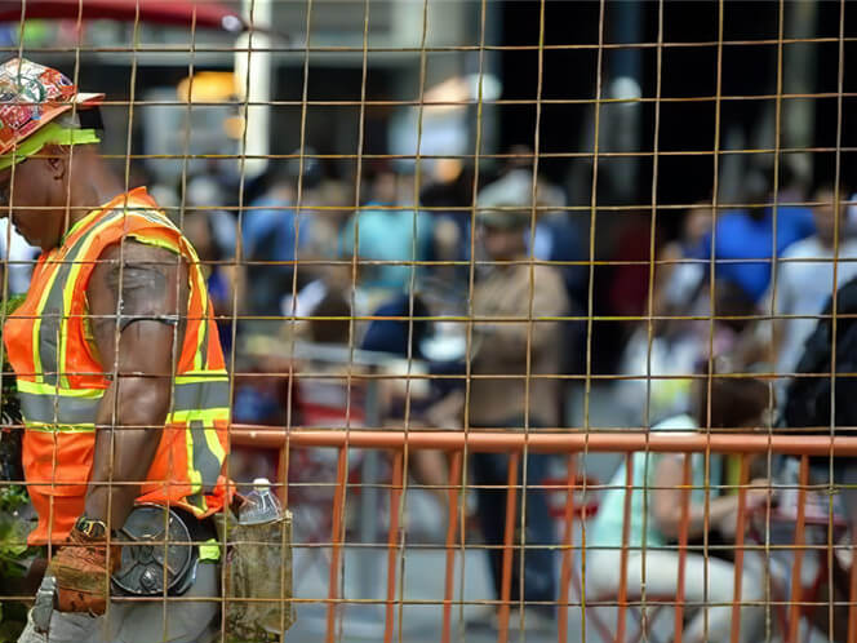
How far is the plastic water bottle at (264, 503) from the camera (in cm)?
868.0
